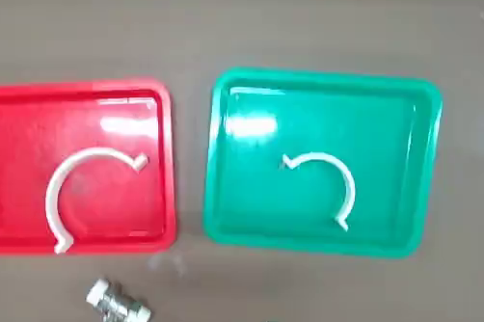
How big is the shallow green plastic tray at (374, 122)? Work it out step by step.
True span ≈ 32.9 cm
Edge pixels: (209, 153), (432, 170)
Apparent span = sqrt((432 - 209)^2 + (170 - 153)^2) = 224 px
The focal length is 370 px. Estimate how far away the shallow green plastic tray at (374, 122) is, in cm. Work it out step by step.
Depth = focal length * true span / apparent span = 370 * 32.9 / 224 = 54.3 cm
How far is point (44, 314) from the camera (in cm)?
63.7
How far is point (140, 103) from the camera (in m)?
0.580
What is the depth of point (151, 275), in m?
0.619
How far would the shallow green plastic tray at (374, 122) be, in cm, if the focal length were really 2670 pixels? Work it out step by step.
Depth = focal length * true span / apparent span = 2670 * 32.9 / 224 = 392.2 cm
